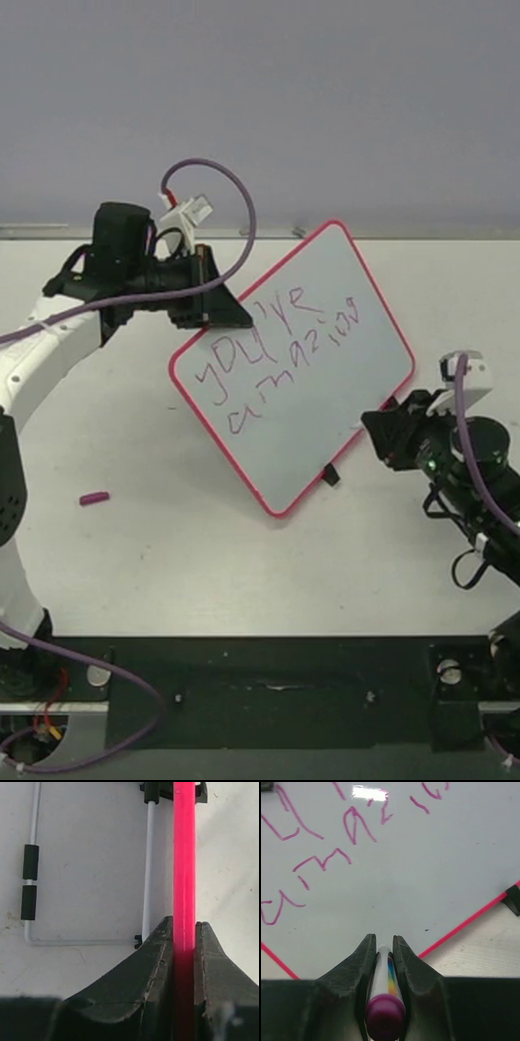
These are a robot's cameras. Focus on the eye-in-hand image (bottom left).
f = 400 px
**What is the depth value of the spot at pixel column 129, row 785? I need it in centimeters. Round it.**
37 centimeters

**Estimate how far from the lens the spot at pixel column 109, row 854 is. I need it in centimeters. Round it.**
36 centimeters

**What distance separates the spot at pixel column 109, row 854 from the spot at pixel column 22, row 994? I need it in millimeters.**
133 millimeters

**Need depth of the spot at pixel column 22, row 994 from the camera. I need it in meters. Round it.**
0.32 meters

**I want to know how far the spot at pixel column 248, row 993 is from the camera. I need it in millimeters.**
80 millimeters

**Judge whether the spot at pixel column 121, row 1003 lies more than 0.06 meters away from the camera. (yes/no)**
Yes

